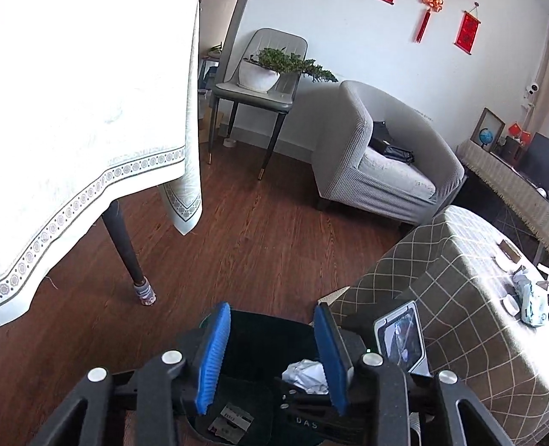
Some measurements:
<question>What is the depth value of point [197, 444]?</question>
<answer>0.400 metres.</answer>
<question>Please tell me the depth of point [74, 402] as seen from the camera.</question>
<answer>0.048 metres.</answer>
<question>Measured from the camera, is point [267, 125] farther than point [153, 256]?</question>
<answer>Yes.</answer>
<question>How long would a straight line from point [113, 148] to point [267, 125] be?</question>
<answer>1.544 metres.</answer>
